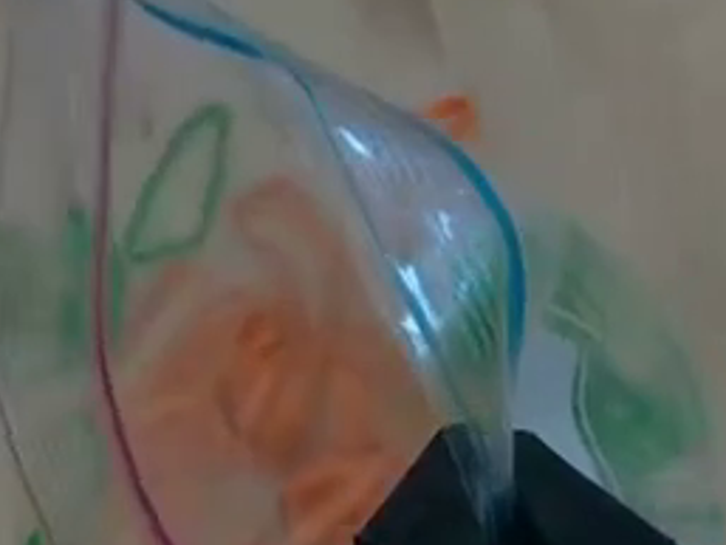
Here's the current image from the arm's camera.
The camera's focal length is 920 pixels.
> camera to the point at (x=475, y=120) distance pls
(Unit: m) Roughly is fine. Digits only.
0.36
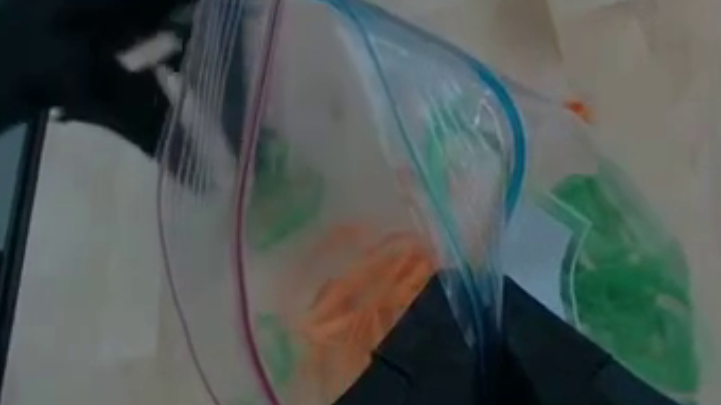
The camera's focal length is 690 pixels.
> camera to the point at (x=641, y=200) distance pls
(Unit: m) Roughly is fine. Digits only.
0.32
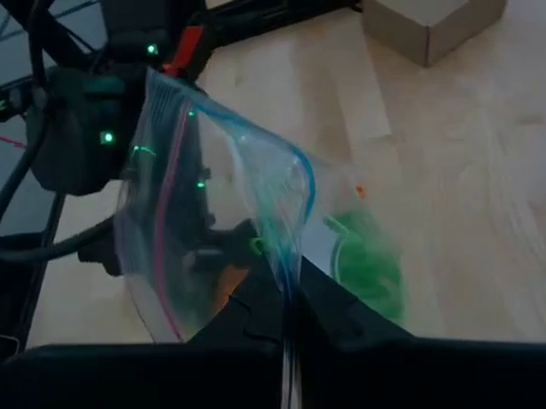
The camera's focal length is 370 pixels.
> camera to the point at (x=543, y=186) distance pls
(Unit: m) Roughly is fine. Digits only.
0.32
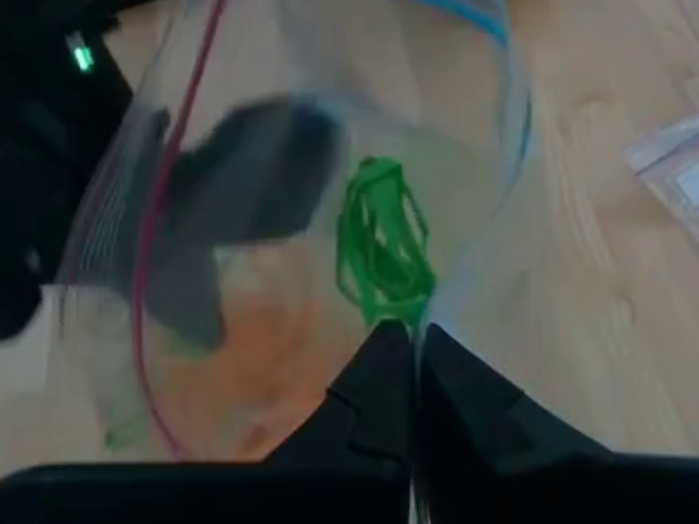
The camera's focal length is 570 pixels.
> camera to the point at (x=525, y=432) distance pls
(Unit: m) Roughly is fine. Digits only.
0.06
